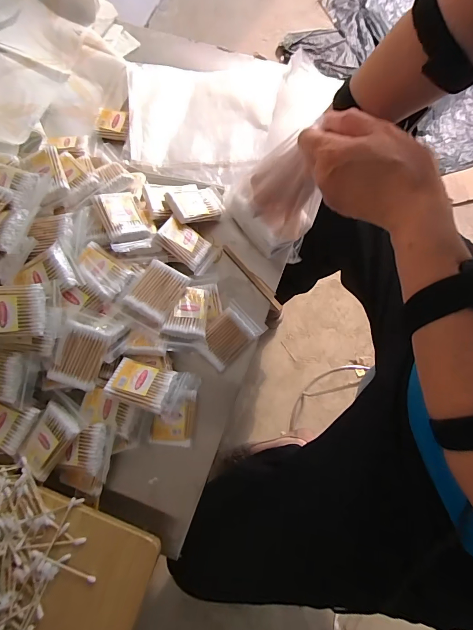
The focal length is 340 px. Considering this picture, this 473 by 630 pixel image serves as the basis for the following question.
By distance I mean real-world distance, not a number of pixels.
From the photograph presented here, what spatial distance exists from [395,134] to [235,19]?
50.86 inches

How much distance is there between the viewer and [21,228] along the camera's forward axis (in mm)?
387

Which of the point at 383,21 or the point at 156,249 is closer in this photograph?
the point at 156,249

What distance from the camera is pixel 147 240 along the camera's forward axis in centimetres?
45.4

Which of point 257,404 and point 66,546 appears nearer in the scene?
point 66,546

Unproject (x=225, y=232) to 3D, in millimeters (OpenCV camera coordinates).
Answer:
(-17, -130, 525)

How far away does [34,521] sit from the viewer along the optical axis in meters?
0.359

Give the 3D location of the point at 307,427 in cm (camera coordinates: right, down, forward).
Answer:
(17.5, 27.6, 82.2)

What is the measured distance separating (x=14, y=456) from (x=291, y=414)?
0.613m

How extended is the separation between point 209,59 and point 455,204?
82.8cm

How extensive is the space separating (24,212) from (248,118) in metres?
0.382

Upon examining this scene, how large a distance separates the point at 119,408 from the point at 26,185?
298mm

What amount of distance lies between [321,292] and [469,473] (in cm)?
78.1

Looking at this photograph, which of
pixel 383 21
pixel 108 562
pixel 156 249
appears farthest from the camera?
pixel 383 21

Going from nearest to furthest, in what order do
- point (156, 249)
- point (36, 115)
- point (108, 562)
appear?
1. point (108, 562)
2. point (156, 249)
3. point (36, 115)

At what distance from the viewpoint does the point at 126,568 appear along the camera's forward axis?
34.8cm

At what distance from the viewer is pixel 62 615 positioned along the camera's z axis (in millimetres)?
332

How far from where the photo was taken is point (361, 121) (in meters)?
0.253

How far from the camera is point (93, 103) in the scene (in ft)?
1.872

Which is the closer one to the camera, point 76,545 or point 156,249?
point 76,545

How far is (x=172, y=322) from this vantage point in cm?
42.6

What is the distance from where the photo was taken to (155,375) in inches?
16.03

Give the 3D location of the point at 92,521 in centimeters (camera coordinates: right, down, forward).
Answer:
(-15.7, 22.5, 36.5)
